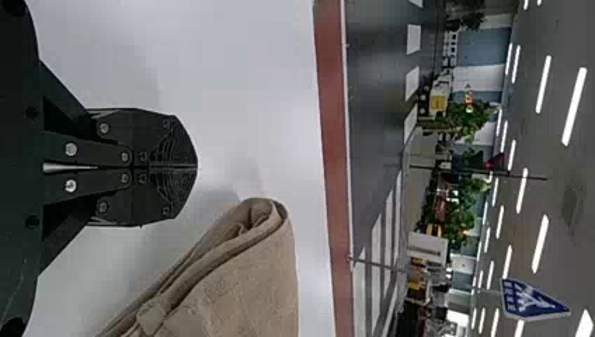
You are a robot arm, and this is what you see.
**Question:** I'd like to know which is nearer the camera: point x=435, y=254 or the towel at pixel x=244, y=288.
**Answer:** The towel at pixel x=244, y=288

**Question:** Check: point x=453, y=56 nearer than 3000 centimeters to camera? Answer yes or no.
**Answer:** Yes

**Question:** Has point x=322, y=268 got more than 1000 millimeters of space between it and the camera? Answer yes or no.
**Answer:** No

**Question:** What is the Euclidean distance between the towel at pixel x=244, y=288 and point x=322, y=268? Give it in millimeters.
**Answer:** 344 millimeters

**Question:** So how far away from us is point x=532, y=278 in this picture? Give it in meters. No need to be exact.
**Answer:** 6.15 meters

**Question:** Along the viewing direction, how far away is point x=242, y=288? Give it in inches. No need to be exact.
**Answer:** 11 inches

